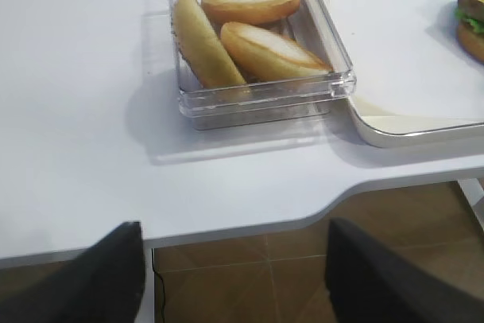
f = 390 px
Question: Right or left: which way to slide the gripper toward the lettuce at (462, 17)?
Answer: right

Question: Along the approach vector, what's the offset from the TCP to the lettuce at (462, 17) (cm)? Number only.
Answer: 32.7

